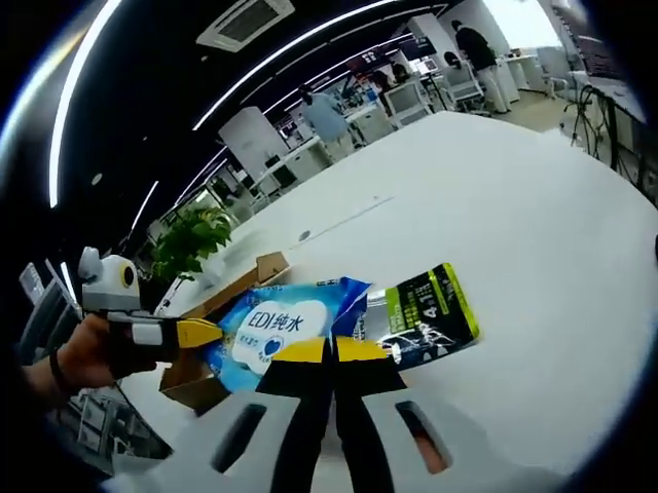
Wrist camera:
Straight-line distance, point [457, 285] to the potted plant at [190, 241]: 76 cm.
As for the potted plant at [190, 241] and point [457, 285], the farther away is the potted plant at [190, 241].
Point [449, 91] has a depth from the camera of 195 cm.
The depth of point [491, 211] is 26 cm.
From where the picture was taken, point [414, 249] is about 31 cm away.
Measured in 3D, the distance from point [449, 91] to point [414, 249] is 289 cm.
Point [306, 175] and point [207, 161] sit about 394 cm from each other.
